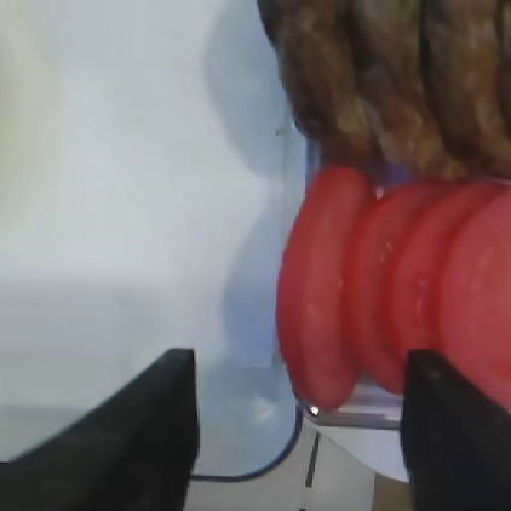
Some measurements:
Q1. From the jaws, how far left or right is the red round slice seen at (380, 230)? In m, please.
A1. 0.027 meters right

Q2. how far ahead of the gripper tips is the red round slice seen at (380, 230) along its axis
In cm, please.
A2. 9.0 centimeters

